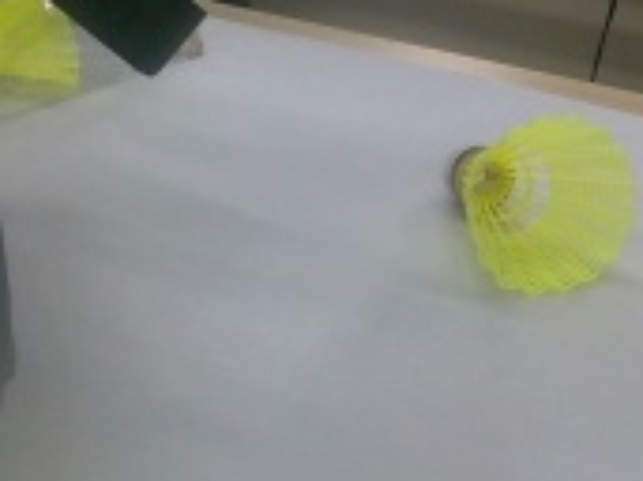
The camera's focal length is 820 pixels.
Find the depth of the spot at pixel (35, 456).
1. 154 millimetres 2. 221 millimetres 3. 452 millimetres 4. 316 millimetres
2
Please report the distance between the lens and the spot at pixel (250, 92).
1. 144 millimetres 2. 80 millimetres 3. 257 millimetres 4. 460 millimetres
4
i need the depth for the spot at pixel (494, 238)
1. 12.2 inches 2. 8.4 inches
1
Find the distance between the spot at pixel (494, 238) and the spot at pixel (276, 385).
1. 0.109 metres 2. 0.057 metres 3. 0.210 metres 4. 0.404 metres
1
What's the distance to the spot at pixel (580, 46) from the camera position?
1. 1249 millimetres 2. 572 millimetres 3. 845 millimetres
1
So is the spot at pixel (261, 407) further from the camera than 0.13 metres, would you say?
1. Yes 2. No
1
